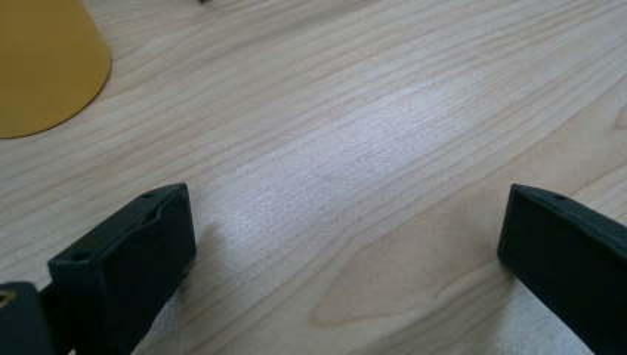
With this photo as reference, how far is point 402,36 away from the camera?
0.457 feet

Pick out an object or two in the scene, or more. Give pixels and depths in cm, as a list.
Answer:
- cup [46, 67]: 10.2 cm

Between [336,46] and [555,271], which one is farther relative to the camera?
[336,46]

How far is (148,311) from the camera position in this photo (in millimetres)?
68

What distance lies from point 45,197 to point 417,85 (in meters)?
0.14

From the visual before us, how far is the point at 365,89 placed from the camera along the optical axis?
0.12 metres

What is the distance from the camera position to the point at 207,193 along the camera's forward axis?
0.346 feet

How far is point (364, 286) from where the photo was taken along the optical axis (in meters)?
0.09

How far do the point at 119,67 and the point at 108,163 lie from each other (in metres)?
0.05

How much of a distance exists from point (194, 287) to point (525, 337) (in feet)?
0.30

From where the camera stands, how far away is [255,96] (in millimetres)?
124

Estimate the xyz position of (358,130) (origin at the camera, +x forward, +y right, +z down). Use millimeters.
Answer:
(117, 16, -17)

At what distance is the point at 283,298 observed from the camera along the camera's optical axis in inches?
3.57

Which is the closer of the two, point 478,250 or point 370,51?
point 478,250

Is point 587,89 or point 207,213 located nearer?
point 207,213

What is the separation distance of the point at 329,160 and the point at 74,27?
9.7 centimetres

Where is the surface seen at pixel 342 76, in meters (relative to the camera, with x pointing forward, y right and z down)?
(0.129, 0.011, -0.041)

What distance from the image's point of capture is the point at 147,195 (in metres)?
0.08
